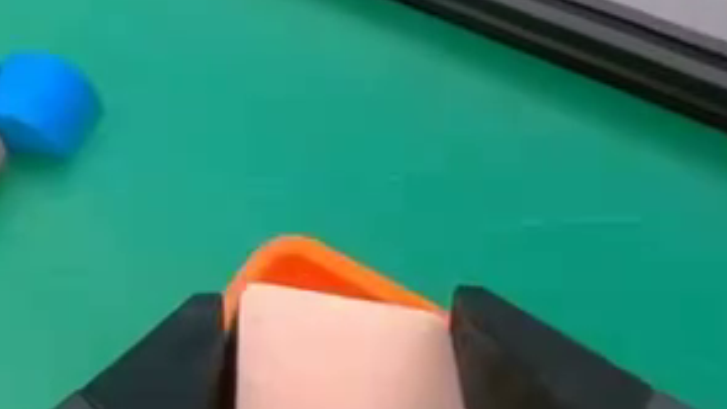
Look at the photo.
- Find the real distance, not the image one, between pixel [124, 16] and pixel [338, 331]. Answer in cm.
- 23.8 cm
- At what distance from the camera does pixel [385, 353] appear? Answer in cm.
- 9.9 cm
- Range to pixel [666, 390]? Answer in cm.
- 21.4 cm
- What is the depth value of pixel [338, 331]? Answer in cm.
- 9.9 cm
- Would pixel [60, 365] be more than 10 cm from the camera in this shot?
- Yes
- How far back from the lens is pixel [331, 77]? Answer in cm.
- 27.8 cm
